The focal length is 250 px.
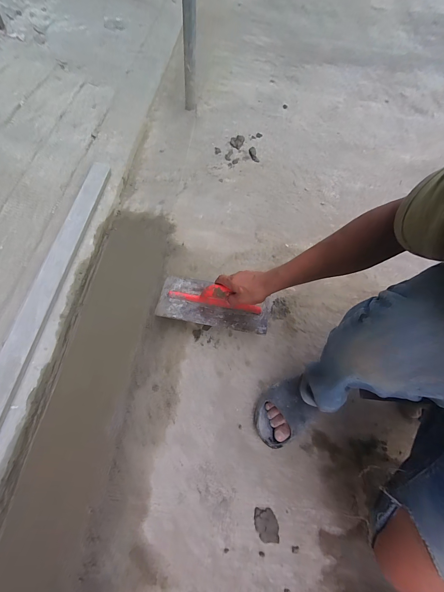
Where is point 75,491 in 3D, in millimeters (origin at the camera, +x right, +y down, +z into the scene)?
(-350, 469, 577)

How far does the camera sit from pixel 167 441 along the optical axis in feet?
1.813

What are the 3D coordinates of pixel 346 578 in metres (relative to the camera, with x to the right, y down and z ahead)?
(0.237, 0.540, 0.470)

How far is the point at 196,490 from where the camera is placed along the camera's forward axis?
51.6 cm

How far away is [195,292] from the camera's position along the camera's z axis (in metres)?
0.660

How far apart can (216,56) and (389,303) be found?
1.734 m

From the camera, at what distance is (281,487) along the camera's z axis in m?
0.533

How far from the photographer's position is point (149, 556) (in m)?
0.457

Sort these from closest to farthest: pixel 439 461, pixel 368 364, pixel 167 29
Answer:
1. pixel 368 364
2. pixel 439 461
3. pixel 167 29

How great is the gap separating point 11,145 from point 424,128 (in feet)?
5.342

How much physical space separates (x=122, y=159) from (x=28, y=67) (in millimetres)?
512

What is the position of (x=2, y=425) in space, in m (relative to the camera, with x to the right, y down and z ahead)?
(-0.434, 0.256, 0.478)

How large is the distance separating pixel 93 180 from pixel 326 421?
3.155 ft

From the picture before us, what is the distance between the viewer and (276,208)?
0.926 m

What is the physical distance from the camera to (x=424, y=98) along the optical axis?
1314mm

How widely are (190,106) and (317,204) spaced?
0.705m

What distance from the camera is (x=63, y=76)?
3.185ft

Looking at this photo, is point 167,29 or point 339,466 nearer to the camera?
point 339,466

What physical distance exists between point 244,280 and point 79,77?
3.638ft

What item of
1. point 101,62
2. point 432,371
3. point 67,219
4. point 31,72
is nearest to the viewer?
point 432,371

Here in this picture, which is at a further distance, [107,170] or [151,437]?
[107,170]

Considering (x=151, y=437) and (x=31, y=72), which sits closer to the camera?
(x=151, y=437)

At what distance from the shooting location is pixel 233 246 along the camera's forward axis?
0.831 metres
